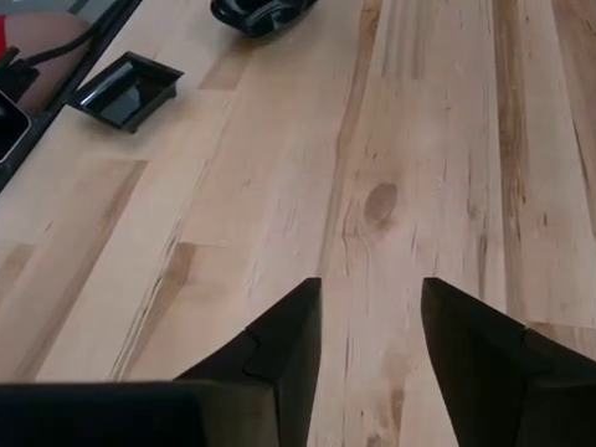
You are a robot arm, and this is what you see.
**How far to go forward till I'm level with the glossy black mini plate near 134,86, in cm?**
approx. 22.2 centimeters

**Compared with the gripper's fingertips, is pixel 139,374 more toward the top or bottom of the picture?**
bottom

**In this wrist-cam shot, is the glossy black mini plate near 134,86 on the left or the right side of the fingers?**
left

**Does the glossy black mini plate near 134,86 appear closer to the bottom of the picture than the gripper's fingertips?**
no

